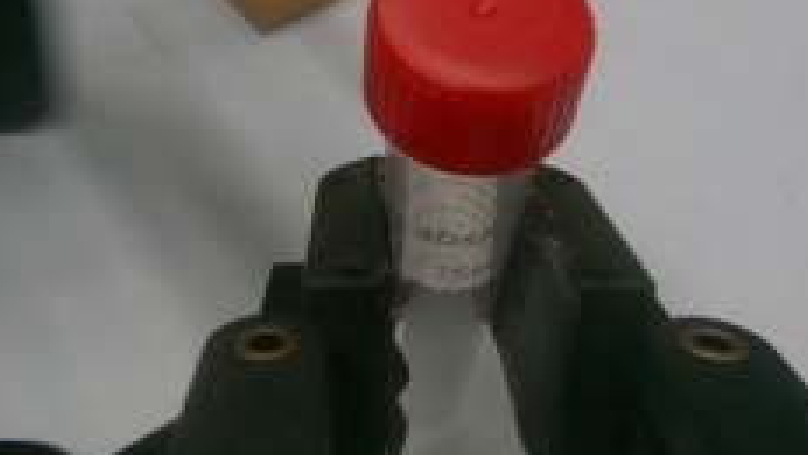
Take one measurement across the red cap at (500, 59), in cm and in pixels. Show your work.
Actual size ~ 1.8 cm
Opposite edges: (370, 51), (590, 65)
Size in pixels = sqrt((590 - 370)**2 + (65 - 51)**2) = 220 px
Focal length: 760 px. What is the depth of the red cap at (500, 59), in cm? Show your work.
Distance from the camera = focal length * actual size / size in pixels = 760 * 1.8 / 220 = 6.2 cm
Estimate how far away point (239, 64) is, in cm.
29.7
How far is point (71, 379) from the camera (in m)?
0.214
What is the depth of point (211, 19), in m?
0.313
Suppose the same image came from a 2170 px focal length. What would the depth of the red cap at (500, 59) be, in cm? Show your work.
Distance from the camera = focal length * actual size / size in pixels = 2170 * 1.8 / 220 = 17.8 cm
